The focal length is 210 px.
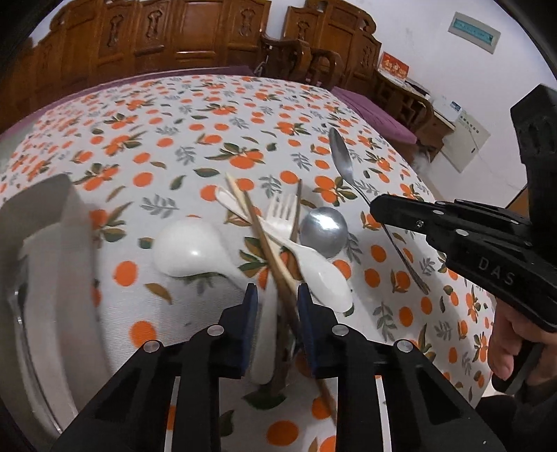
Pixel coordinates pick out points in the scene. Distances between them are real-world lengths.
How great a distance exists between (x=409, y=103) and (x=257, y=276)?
1.334 m

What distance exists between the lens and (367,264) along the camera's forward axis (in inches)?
7.53

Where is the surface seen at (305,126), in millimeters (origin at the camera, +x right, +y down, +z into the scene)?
(46, -185, 324)

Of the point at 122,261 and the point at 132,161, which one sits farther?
the point at 132,161

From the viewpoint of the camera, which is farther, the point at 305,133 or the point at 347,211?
the point at 305,133

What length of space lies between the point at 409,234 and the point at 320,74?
768 mm

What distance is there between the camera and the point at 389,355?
0.063 m

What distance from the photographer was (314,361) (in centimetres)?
6.6

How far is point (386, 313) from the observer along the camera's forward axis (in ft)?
0.544

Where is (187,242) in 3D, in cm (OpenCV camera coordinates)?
(-6.5, 0.4, 14.4)

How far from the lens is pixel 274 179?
0.224 metres

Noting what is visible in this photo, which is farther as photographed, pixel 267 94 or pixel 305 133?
pixel 267 94

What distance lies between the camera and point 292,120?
0.325 m

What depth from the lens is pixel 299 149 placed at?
27.4 cm

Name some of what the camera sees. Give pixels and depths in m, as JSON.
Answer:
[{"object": "white spoon", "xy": [313, 268], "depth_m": 0.156}, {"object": "white fork", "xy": [280, 212], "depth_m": 0.198}, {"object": "round metal spoon", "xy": [323, 231], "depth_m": 0.172}, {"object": "white ladle", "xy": [189, 248], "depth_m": 0.142}]

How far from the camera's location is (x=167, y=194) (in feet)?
0.587

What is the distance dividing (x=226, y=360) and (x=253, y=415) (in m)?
0.079

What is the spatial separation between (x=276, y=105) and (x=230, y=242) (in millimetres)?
317
